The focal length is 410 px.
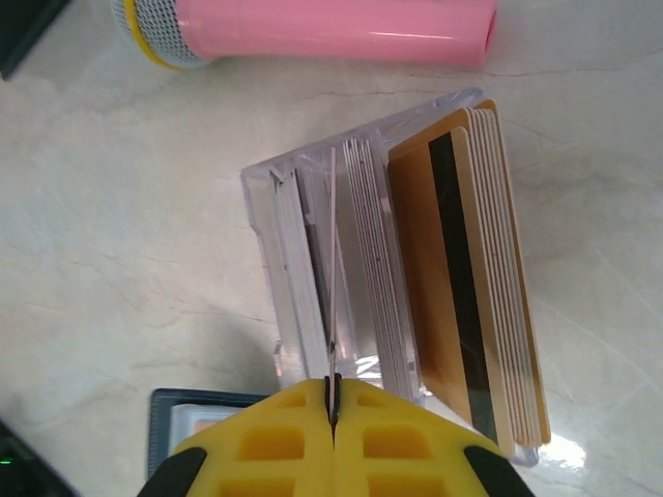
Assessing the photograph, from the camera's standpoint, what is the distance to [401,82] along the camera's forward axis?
0.574ft

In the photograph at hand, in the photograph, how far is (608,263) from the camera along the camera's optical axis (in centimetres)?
14.7

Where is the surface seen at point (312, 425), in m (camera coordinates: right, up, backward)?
(-0.002, -0.030, -0.069)

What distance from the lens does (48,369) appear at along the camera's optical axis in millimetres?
382

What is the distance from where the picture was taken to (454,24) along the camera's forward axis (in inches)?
5.55

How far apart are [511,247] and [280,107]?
0.493 feet

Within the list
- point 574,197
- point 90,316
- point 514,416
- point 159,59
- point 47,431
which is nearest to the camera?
point 514,416

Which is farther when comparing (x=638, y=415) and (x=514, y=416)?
(x=638, y=415)

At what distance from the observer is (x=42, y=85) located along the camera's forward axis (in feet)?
1.036

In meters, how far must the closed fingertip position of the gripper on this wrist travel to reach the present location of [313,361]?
0.058

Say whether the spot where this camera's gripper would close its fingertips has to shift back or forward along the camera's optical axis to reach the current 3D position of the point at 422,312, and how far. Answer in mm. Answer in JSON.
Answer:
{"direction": "forward", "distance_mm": 44}

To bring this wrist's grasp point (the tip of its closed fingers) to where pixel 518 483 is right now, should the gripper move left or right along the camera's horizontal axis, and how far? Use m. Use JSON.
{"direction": "right", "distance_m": 0.024}

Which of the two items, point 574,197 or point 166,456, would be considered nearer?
point 574,197

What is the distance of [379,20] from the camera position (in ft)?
0.497

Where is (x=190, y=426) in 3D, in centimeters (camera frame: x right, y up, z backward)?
(-7.2, -9.3, -21.4)

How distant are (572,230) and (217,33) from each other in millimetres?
168

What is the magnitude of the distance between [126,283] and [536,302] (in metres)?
0.267

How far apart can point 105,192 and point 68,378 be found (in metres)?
0.187

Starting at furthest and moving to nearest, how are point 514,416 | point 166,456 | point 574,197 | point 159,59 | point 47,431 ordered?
1. point 47,431
2. point 166,456
3. point 159,59
4. point 574,197
5. point 514,416

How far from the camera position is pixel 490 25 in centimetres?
14.0

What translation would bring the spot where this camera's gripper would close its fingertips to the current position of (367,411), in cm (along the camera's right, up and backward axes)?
(0.6, 0.6, 1.9)

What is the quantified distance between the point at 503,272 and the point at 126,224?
0.871 feet

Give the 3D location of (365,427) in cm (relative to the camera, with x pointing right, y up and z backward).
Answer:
(0.7, -3.0, -6.9)

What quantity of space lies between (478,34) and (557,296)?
101mm

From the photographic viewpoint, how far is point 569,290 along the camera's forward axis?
0.154 metres

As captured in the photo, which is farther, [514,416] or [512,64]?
[512,64]

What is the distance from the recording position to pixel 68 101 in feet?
0.988
